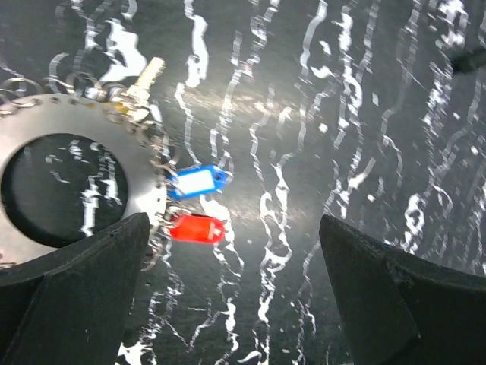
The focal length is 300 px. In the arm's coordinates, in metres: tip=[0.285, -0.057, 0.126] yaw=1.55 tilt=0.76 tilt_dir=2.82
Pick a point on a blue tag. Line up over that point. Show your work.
Blue tag: at (208, 179)
Spot straight below the gripper: (201, 188)
Offset right in the image ≈ 0.006 m
Offset up in the image ≈ 0.007 m
Image right, in the arm's axes = (cos(yaw), sin(yaw)) = (cos(1.55), sin(1.55)) = (0.021, 1.000)
Image up, in the arm's axes = (-sin(yaw), cos(yaw)) = (-1.000, 0.021)
Move = offset right * image right + offset up * image up = 0.006 * (0.021, 1.000) + 0.007 * (-1.000, 0.021) = (-0.007, 0.006) m
New position = tip + move = (0.285, -0.057) + (-0.007, 0.006) = (0.278, -0.051) m
Distance to move = sqrt((-0.007)^2 + 0.006^2) = 0.009 m
Already lined up (within 0.02 m)? 0.009 < 0.02, so yes
